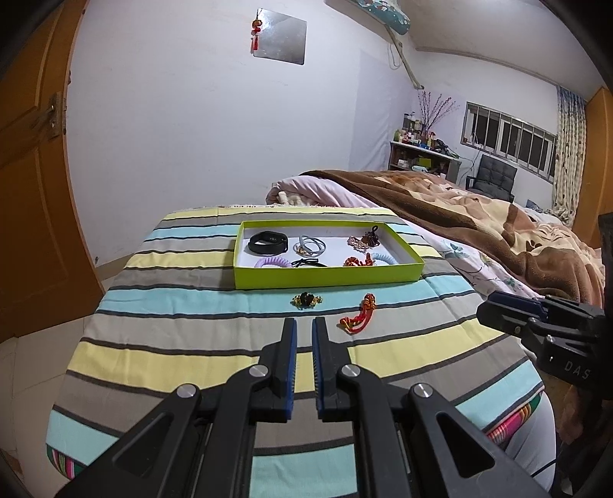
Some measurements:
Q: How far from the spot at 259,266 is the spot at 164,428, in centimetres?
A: My estimate is 29.1 cm.
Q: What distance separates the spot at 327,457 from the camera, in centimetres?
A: 13.5 cm, roughly.
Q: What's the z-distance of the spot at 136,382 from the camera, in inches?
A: Estimated at 6.4 in.
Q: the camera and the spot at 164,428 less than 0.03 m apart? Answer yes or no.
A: no
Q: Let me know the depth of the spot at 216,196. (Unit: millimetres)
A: It's roughly 1327 mm from the lens.
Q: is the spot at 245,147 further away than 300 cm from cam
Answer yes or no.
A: no
